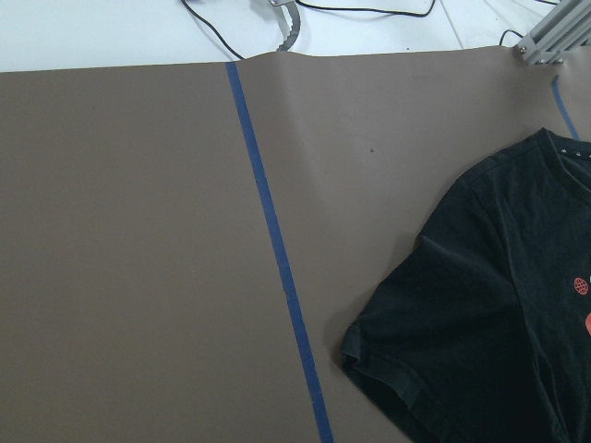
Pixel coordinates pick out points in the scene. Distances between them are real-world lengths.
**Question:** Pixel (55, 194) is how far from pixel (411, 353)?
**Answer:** 31.9 centimetres

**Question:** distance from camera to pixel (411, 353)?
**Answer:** 36.7 centimetres

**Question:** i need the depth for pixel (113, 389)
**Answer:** 30.3 centimetres

